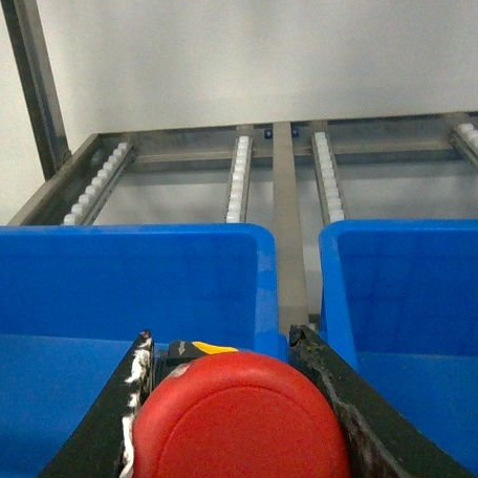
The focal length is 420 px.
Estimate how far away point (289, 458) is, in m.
0.065
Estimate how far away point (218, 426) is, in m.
0.065
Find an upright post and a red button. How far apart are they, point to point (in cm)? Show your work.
Upright post: at (36, 81), depth ≈ 81.5 cm
Red button: at (240, 428), depth ≈ 6.6 cm
Difference across the image ≈ 46.2 cm
Depth difference = 81.5 - 6.6 = 74.9 cm
Straight-line distance = √(difference across the image² + depth difference²) = √(46.2² + 74.9²) = 88.0 cm
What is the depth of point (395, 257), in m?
0.357
